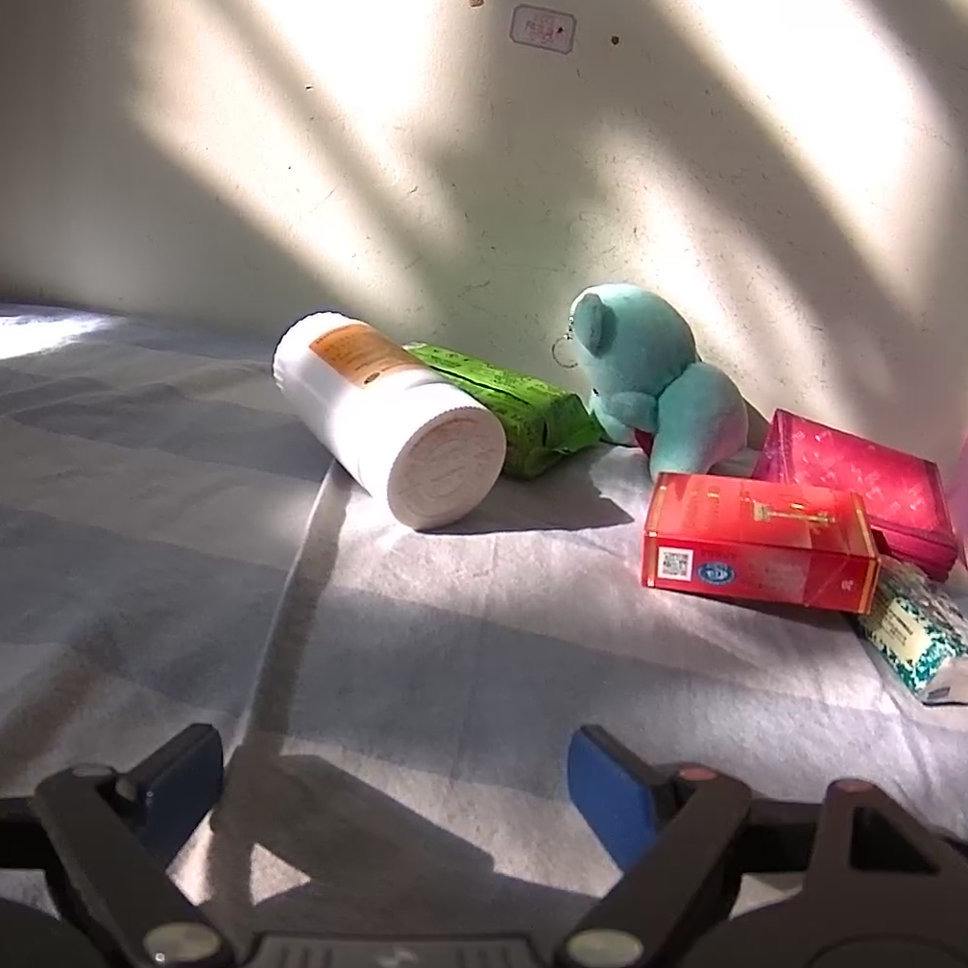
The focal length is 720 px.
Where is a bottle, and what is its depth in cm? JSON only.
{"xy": [418, 445], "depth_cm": 23.6}
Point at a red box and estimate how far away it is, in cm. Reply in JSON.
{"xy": [716, 536], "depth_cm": 23.4}
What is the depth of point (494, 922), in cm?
13.8
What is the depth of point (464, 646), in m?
0.210
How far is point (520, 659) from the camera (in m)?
0.209
